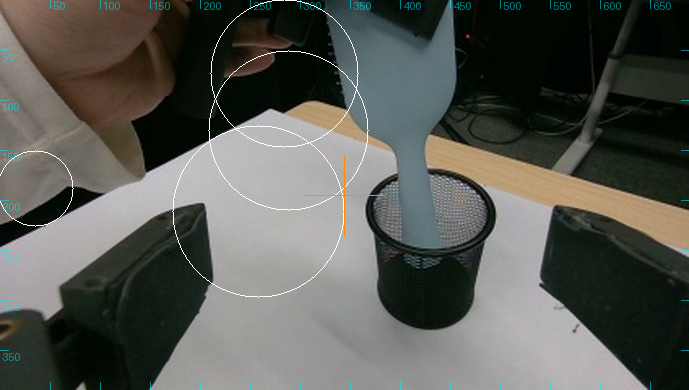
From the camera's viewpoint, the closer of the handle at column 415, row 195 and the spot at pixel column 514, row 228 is the handle at column 415, row 195.
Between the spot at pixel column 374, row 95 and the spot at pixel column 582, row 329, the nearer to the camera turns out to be the spot at pixel column 374, row 95.
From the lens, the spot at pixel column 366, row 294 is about 316 mm away.
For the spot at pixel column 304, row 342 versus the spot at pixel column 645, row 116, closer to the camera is the spot at pixel column 304, row 342.
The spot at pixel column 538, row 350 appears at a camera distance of 262 mm.
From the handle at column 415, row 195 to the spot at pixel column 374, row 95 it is 79 mm.
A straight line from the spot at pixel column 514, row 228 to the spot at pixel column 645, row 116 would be 1846 mm long.
